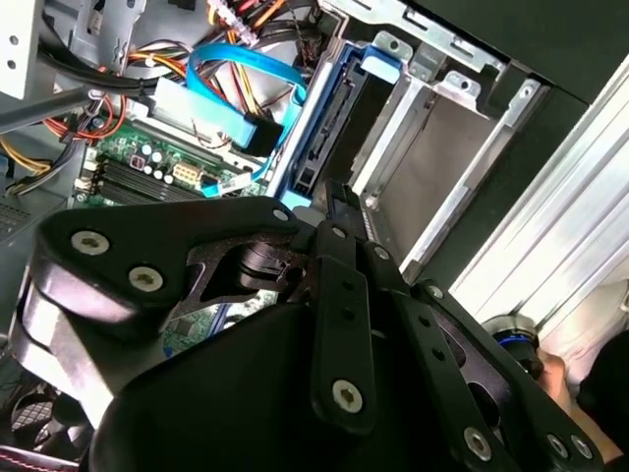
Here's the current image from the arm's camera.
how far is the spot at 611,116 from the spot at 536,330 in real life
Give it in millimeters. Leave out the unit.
234
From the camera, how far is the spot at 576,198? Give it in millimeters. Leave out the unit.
370
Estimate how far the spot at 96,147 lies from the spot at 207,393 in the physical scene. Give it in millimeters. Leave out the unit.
328
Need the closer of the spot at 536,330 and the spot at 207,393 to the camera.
spot at 207,393
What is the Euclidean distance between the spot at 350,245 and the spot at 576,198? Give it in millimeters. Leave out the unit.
348
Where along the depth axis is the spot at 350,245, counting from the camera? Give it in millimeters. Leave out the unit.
122
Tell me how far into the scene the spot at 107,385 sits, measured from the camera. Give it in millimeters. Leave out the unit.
62
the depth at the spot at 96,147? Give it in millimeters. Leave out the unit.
327
